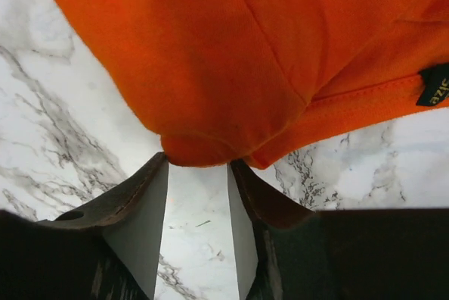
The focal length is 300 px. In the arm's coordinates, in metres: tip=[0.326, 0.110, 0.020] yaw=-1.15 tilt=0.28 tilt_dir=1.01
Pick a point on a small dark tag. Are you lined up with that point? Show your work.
Small dark tag: pixel (436, 76)
Going straight down, the gripper lands at: (199, 148)
Offset right in the image ≈ 0.089 m
Offset up in the image ≈ 0.053 m
Image right, in the arm's axes = (cos(yaw), sin(yaw)) = (cos(-1.15), sin(-1.15)) = (0.408, -0.913)
Image up, in the arm's axes = (-sin(yaw), cos(yaw)) = (0.913, 0.408)
Move = offset right × image right + offset up × image up = 0.089 × (0.408, -0.913) + 0.053 × (0.913, 0.408) = (0.085, -0.060) m
Goal = tip + move = (0.326, 0.110) + (0.085, -0.060) = (0.411, 0.050) m
Distance to move = √(0.085² + (-0.060)²) = 0.104 m
Lined up (within 0.02 m)? 0.104 ≥ 0.02, so no
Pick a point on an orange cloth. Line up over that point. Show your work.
Orange cloth: pixel (251, 48)
Going straight down, the gripper lands at: (199, 148)
Offset right in the image ≈ 0.022 m
Offset up in the image ≈ 0.066 m
Image right, in the arm's axes = (cos(yaw), sin(yaw)) = (cos(-1.15), sin(-1.15)) = (0.408, -0.913)
Image up, in the arm's axes = (-sin(yaw), cos(yaw)) = (0.913, 0.408)
Move = offset right × image right + offset up × image up = 0.022 × (0.408, -0.913) + 0.066 × (0.913, 0.408) = (0.069, 0.007) m
Goal = tip + move = (0.326, 0.110) + (0.069, 0.007) = (0.395, 0.117) m
Distance to move = √(0.069² + 0.007²) = 0.069 m
Lined up already (within 0.02 m)? 0.069 ≥ 0.02, so no
